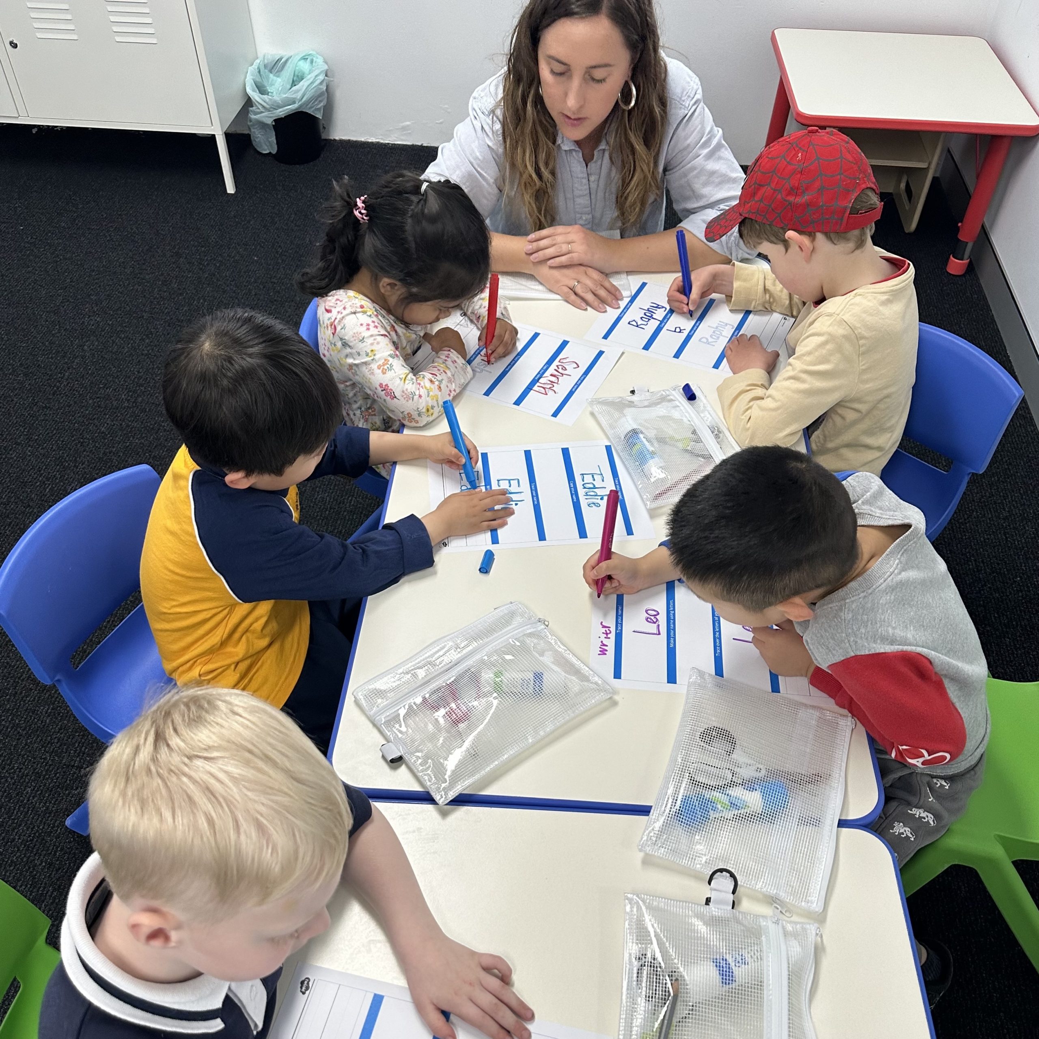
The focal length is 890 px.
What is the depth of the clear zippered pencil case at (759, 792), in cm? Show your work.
Edge pixels: (796, 699), (741, 884)
Real size ≈ 21.8 cm
Apparent size = √((796 − 741)² + (884 − 699)²) = 193 px
Distance = focal length × real size ÷ apparent size = 890 × 21.8 ÷ 193 = 100.5 cm
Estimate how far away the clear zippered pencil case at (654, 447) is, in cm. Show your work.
Edge pixels: (610, 397), (671, 503)
Real size ≈ 19.5 cm
Apparent size = √((671 − 610)² + (503 − 397)²) = 122 px
Distance = focal length × real size ÷ apparent size = 890 × 19.5 ÷ 122 = 142.3 cm
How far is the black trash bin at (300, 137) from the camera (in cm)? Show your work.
Edge pixels: (297, 111), (297, 164)
Real size ≈ 21.5 cm
Apparent size = 164 − 111 = 53 px
Distance = focal length × real size ÷ apparent size = 890 × 21.5 ÷ 53 = 361.0 cm
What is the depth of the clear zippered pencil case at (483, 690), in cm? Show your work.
Edge pixels: (385, 746), (555, 636)
Real size ≈ 24.7 cm
Apparent size = √((555 − 385)² + (746 − 636)²) = 202 px
Distance = focal length × real size ÷ apparent size = 890 × 24.7 ÷ 202 = 108.8 cm
